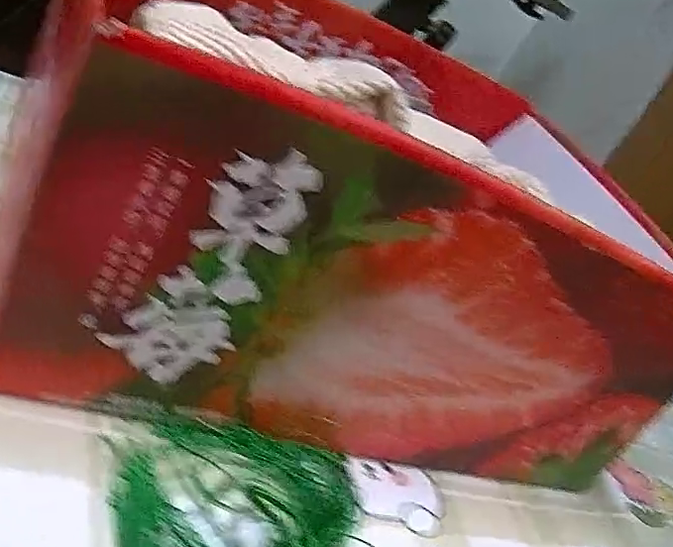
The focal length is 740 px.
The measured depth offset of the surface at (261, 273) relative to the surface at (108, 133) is 0.04 metres.
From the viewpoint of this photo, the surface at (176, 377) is 0.24 metres away.
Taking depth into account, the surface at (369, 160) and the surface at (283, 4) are 0.22 metres apart.
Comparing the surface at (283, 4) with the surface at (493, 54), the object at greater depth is the surface at (493, 54).
